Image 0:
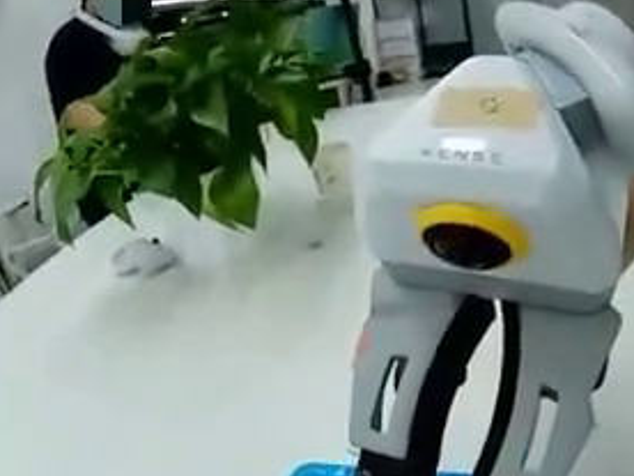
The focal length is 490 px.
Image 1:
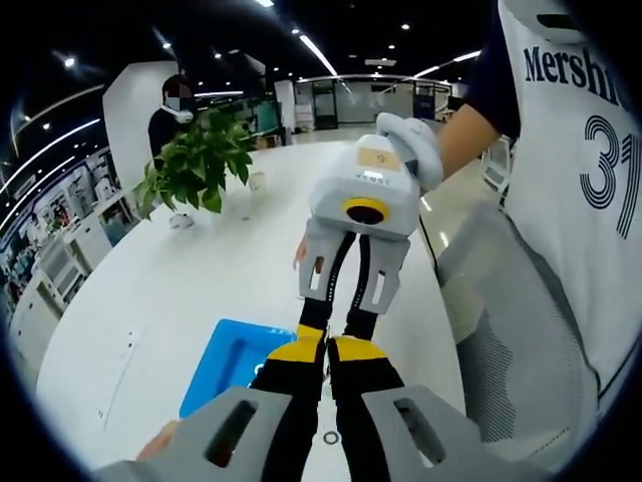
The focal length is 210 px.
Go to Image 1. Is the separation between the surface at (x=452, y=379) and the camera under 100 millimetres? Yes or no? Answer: No.
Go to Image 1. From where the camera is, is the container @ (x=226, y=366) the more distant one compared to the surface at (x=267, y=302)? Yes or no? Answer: No.
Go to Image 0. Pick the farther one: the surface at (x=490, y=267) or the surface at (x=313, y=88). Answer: The surface at (x=313, y=88).
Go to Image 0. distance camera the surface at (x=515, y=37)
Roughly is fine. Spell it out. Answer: One hundred twenty-three millimetres.
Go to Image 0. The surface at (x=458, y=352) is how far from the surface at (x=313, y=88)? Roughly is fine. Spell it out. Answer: Four hundred fifty-five millimetres.
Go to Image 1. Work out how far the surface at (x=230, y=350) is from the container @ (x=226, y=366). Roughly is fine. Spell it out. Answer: Twenty-six millimetres.
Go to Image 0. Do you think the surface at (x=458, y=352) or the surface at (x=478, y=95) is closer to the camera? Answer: The surface at (x=478, y=95).
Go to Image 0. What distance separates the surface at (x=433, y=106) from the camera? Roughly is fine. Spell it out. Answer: One hundred seventeen millimetres.
